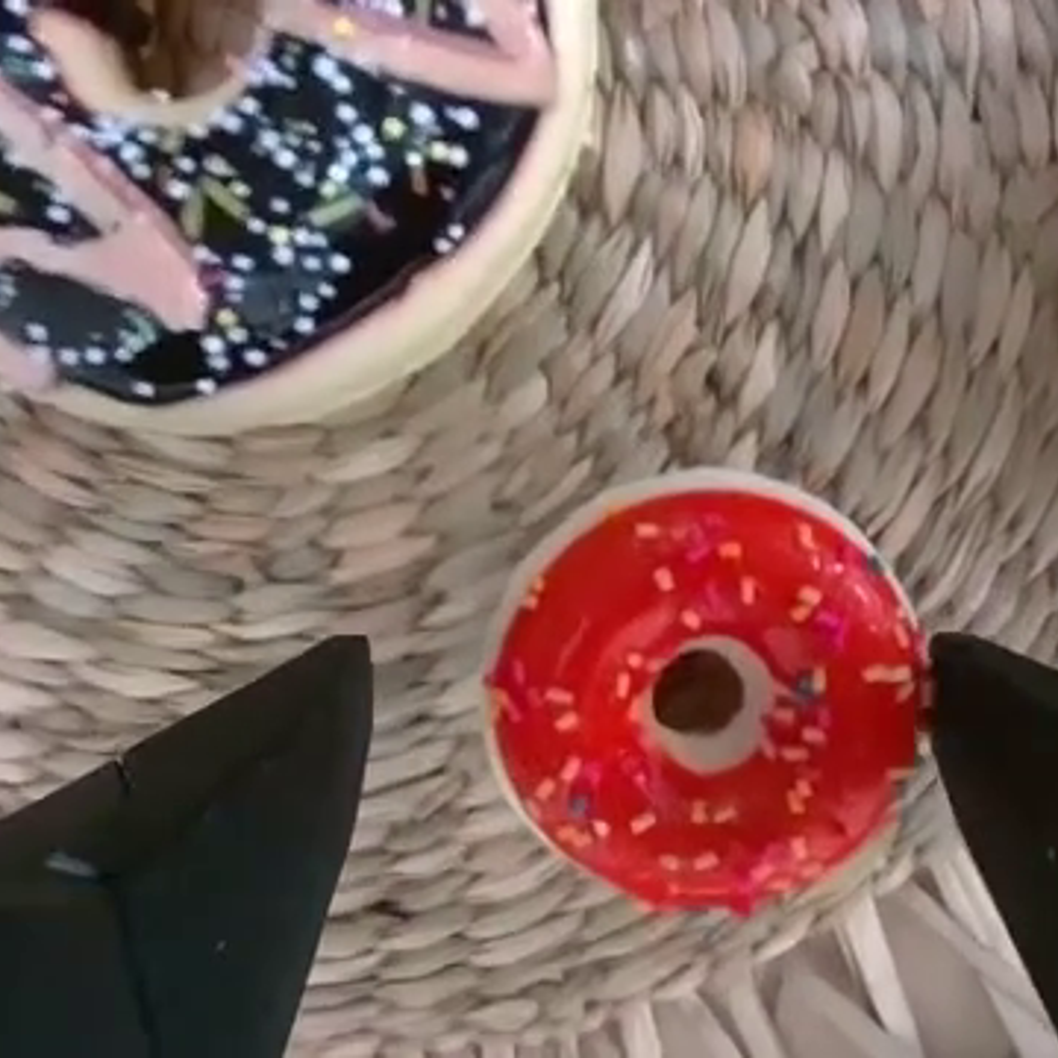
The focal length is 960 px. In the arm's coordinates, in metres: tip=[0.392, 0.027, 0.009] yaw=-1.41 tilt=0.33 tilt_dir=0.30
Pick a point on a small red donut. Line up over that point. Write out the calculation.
Small red donut: pixel (706, 665)
Spot straight below the gripper: (671, 686)
Gap right in the image ~ 0.003 m
Gap up in the image ~ 0.002 m
Image right, in the arm's axes = (cos(yaw), sin(yaw)) = (cos(-1.41), sin(-1.41)) = (0.160, -0.987)
Image up, in the arm's axes = (-sin(yaw), cos(yaw)) = (0.987, 0.160)
Move = gap right * image right + gap up * image up = 0.003 * (0.160, -0.987) + 0.002 * (0.987, 0.160) = (0.002, -0.003) m
Target = tip + move = (0.392, 0.027) + (0.002, -0.003) = (0.394, 0.024) m
Length of the move = sqrt(0.002**2 + (-0.003)**2) = 0.004 m
Already lined up (within 0.02 m)? 0.004 < 0.02, so yes
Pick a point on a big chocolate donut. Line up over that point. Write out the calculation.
Big chocolate donut: pixel (210, 254)
Spot straight below the gripper: (671, 686)
Gap right in the image ~ -0.043 m
Gap up in the image ~ 0.043 m
Image right, in the arm's axes = (cos(yaw), sin(yaw)) = (cos(-1.41), sin(-1.41)) = (0.160, -0.987)
Image up, in the arm's axes = (-sin(yaw), cos(yaw)) = (0.987, 0.160)
Move = gap right * image right + gap up * image up = -0.043 * (0.160, -0.987) + 0.043 * (0.987, 0.160) = (0.036, 0.049) m
Target = tip + move = (0.392, 0.027) + (0.036, 0.049) = (0.428, 0.076) m
Length of the move = sqrt(0.036**2 + 0.049**2) = 0.061 m
Already lined up (within 0.02 m)? 0.061 >= 0.02, so no
